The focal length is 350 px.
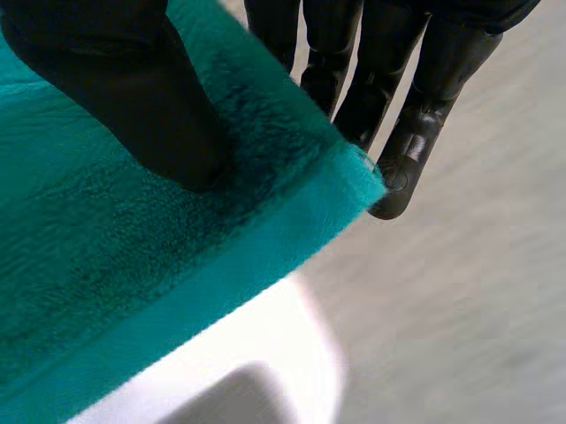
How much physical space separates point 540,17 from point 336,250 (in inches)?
16.61

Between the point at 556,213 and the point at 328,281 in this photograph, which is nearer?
the point at 556,213

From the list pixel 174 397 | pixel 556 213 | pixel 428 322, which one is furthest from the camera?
pixel 428 322

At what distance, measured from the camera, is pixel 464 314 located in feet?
1.76

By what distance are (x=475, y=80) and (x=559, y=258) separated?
0.894 ft

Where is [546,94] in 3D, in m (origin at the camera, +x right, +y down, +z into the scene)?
(0.348, -0.149, 0.451)

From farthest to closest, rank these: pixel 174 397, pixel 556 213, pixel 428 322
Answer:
pixel 428 322
pixel 556 213
pixel 174 397

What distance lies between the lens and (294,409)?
43.4cm

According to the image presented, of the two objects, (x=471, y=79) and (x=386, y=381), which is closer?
(x=471, y=79)

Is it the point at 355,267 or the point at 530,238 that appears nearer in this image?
the point at 530,238

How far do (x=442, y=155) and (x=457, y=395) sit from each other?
0.39 m

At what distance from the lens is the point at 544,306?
495 mm

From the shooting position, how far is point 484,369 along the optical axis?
0.54 m

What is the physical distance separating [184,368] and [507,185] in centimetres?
47.5

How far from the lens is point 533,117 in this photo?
0.46 meters

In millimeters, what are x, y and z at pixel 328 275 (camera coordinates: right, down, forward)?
(85, 115, 608)

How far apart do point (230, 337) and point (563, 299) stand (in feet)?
1.52

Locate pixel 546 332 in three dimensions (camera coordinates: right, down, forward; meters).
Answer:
(0.387, 0.179, 0.500)

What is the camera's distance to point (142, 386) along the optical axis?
0.28 m

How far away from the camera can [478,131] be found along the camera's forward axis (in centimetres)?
48.6

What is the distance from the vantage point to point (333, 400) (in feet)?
1.72

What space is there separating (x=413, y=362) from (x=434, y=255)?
0.629 feet

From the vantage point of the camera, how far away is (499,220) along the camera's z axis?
19.55 inches
